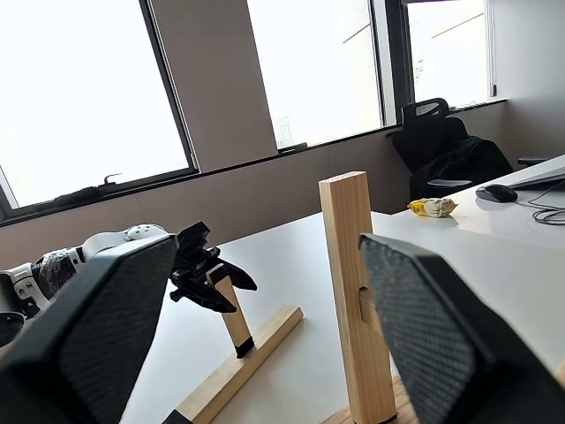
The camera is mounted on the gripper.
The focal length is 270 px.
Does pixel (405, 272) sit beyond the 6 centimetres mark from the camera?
Yes
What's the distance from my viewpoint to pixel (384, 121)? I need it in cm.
It's about 184.0 centimetres away.
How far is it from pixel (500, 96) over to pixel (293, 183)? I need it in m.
1.739 metres
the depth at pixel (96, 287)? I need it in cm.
It's 6.4 centimetres away.
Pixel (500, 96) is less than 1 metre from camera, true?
No
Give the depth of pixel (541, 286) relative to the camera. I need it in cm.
Looks like 36.6 centimetres.
